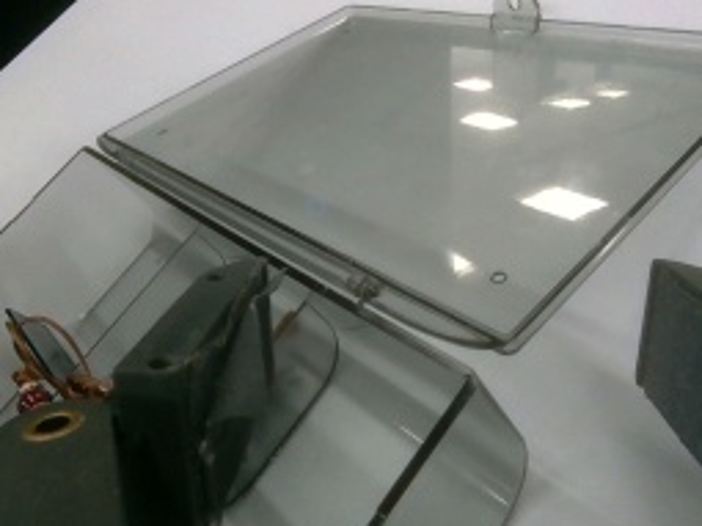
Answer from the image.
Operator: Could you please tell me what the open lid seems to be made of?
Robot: Clear plastic.
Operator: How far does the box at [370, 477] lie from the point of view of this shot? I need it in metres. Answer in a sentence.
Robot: Relative to the camera, the box at [370, 477] sits at a depth of 0.141 m.
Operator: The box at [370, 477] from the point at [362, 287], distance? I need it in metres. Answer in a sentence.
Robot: The segment joining the box at [370, 477] and the point at [362, 287] has a length of 0.050 m.
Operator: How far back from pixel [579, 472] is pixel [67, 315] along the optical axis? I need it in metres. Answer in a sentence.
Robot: The distance from the camera to pixel [67, 315] exceeds that to pixel [579, 472] by 0.112 m.
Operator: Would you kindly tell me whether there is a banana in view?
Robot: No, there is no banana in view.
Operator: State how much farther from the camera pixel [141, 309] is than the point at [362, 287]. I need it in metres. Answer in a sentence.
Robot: The offset in depth of pixel [141, 309] relative to the point at [362, 287] is 0.101 m.
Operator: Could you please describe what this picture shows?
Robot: A clear box with its lid open sits on a white surface, with a brownish cord-like item with red parts at the left and dark gripper parts in the foreground and at the right edge.
